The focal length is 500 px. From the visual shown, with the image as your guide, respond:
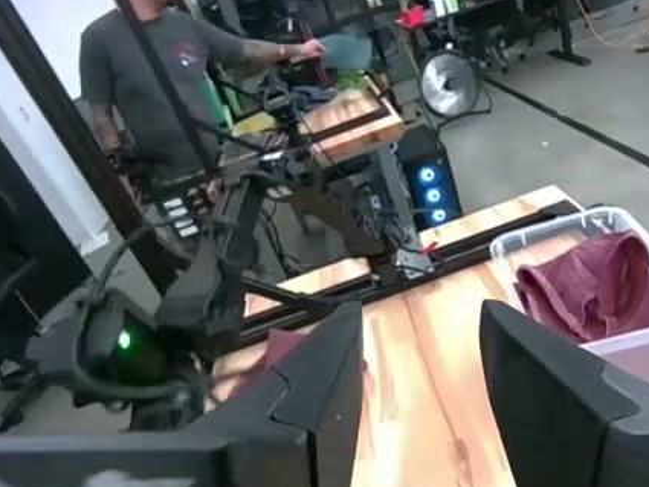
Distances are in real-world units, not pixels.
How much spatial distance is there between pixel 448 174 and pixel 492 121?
1.507 metres

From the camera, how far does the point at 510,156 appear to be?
317.6 cm

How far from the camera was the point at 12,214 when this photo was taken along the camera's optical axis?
2792 millimetres

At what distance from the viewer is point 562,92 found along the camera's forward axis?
12.248 ft

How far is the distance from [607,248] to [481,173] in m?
2.648

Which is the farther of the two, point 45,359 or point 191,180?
point 191,180

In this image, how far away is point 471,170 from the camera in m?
3.219

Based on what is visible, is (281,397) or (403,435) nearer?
(281,397)

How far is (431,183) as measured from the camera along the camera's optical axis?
2.568 meters

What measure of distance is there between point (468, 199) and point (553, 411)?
299.0cm

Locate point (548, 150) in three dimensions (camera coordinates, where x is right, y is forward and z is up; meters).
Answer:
(1.434, 3.033, 0.596)

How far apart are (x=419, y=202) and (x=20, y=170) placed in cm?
252.0

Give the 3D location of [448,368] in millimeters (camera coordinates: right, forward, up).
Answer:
(183, 719, -184)

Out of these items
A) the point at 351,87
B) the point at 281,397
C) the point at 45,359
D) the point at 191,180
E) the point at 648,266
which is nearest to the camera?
the point at 281,397

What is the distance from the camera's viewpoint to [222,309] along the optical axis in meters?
0.481

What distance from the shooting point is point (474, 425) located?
622 millimetres

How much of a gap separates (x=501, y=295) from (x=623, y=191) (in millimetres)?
2016

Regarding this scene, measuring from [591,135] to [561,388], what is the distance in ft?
11.316

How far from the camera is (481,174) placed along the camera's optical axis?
310.0 cm

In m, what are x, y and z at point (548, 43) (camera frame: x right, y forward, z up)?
(2.190, 4.623, 1.955)

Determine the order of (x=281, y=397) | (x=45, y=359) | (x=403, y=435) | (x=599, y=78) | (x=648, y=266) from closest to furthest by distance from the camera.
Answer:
(x=281, y=397) → (x=45, y=359) → (x=648, y=266) → (x=403, y=435) → (x=599, y=78)

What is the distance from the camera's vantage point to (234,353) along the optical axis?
95.8cm
